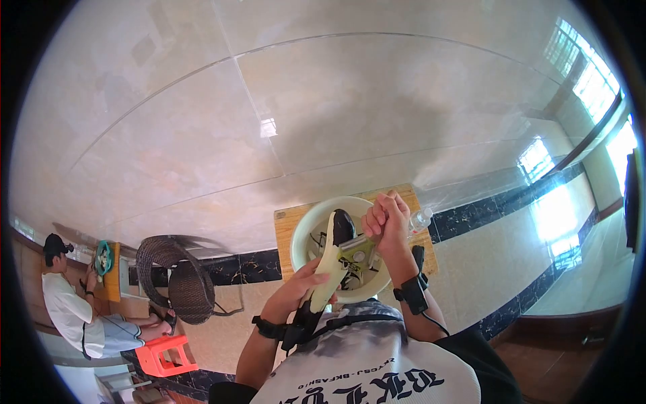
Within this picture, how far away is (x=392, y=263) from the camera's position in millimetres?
379

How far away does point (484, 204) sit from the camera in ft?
5.376

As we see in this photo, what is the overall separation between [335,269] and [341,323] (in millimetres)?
166

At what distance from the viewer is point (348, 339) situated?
34.1 centimetres

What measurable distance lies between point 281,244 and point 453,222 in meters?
1.526

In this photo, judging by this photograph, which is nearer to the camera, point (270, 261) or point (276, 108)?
point (276, 108)

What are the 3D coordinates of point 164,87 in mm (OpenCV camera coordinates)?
(-286, -201, 245)

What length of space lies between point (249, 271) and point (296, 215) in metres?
0.975

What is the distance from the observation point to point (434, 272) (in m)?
0.706

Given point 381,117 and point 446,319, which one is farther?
point 446,319

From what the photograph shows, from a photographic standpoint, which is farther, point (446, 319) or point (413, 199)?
point (446, 319)

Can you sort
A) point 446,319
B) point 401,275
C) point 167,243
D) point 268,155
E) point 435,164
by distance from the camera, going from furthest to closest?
point 446,319 → point 167,243 → point 435,164 → point 268,155 → point 401,275

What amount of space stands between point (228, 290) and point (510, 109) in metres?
2.021

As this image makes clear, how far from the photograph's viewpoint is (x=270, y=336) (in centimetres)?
36.2

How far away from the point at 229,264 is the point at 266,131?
56.66 inches

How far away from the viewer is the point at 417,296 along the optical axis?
313 millimetres

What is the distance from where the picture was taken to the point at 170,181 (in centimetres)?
48.7

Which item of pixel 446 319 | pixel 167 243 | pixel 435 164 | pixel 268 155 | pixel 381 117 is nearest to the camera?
pixel 381 117

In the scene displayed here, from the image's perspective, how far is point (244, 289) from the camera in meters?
1.421

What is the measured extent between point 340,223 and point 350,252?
6.5 centimetres

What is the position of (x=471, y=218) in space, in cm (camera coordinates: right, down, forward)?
(136.5, 17.2, 157.8)

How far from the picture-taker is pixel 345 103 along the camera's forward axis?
396 millimetres

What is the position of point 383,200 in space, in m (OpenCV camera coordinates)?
(0.107, 0.000, 0.370)
